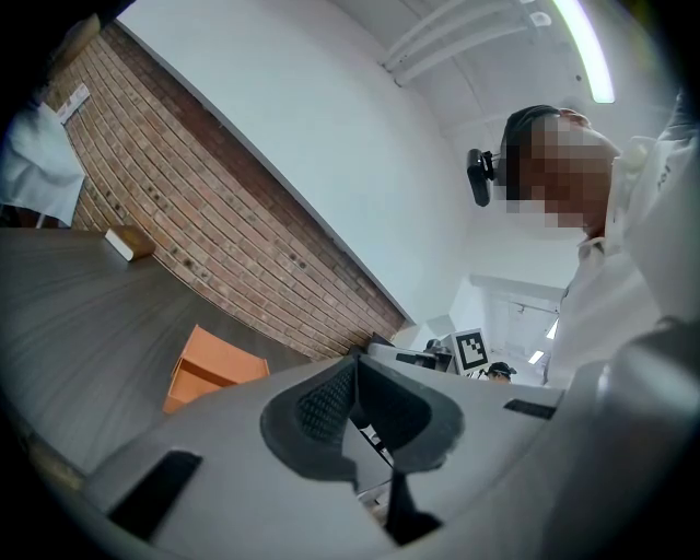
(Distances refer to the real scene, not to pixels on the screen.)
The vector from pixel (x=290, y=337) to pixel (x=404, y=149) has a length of 1.471 metres.
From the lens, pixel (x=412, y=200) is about 1.089 metres away.
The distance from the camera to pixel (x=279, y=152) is 0.600 metres.
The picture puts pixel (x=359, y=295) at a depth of 1.142 metres.
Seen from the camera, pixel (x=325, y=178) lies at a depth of 0.738 metres.
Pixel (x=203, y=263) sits 0.619 metres from the camera.
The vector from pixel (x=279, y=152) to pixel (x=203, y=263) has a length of 0.613 metres.
